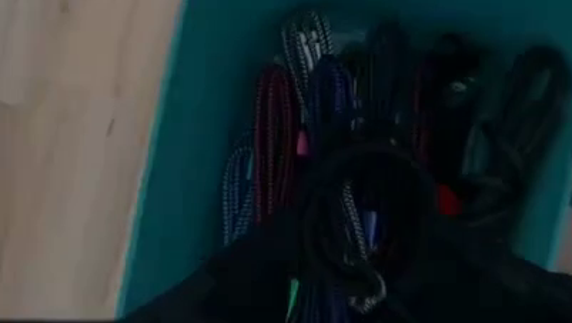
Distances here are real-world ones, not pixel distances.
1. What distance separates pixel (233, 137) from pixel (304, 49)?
2.4 inches
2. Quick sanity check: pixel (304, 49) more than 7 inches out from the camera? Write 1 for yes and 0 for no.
1
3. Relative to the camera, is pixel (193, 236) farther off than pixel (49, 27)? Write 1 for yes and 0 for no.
0
